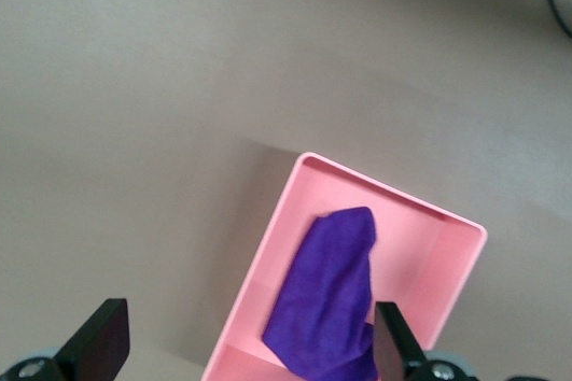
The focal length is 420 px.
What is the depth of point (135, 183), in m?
0.579
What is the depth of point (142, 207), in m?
0.582
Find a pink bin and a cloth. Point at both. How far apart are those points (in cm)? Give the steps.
Pink bin: at (428, 248), depth ≈ 58.6 cm
Cloth: at (318, 332), depth ≈ 57.6 cm
Difference across the image ≈ 19.3 cm
Depth difference = 58.6 − 57.6 = 1.0 cm
Distance = √(difference across the image² + depth difference²) = √(19.3² + 1.0²) = 19.3 cm
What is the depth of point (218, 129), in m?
0.574
